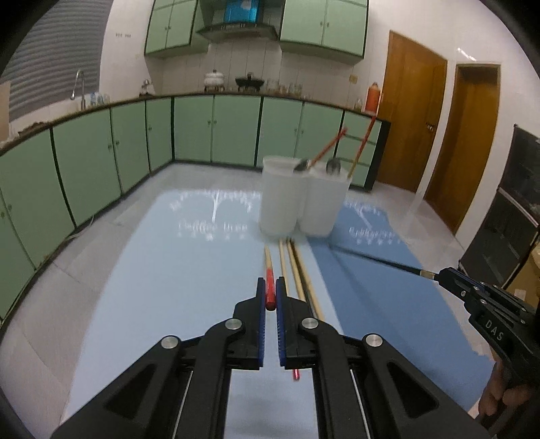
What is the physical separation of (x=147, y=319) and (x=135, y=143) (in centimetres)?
168.3

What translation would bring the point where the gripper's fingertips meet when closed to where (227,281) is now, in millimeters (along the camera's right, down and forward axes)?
(-59, 37, 149)

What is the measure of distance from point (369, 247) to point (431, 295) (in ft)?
0.54

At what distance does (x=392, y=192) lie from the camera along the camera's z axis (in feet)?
7.03

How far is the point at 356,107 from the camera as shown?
1.56m

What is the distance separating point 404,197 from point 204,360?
2.70m

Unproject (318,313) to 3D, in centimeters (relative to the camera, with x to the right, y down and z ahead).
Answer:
(6.2, 10.9, 24.8)

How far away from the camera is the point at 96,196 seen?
3.450 feet

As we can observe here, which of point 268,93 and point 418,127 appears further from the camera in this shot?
point 418,127

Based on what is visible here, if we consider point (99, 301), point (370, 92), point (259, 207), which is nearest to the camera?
point (99, 301)

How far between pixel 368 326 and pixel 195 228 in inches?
12.90

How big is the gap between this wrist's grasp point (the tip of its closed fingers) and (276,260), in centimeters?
19.6

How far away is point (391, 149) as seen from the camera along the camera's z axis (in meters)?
2.10

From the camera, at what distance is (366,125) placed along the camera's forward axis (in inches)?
61.23

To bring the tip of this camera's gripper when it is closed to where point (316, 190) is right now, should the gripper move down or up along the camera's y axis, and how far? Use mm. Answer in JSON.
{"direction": "up", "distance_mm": 99}

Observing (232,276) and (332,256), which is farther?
(332,256)

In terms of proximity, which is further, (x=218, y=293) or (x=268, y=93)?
(x=268, y=93)

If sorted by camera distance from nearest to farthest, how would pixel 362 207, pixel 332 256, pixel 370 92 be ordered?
pixel 332 256 → pixel 362 207 → pixel 370 92

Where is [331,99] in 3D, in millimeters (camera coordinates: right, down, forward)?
(683, -1449, 1902)

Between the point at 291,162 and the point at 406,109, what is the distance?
2496 mm

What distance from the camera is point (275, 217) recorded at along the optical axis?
0.36 m

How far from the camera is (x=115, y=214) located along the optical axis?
1188mm

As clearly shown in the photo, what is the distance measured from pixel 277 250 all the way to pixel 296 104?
1.68 metres

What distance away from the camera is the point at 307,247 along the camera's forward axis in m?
0.36

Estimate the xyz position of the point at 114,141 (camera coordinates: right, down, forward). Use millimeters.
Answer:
(-1117, -634, 1070)

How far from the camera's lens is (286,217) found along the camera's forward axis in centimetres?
35.7

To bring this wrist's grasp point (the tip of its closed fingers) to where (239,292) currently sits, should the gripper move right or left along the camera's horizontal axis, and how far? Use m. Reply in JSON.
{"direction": "left", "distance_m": 0.041}
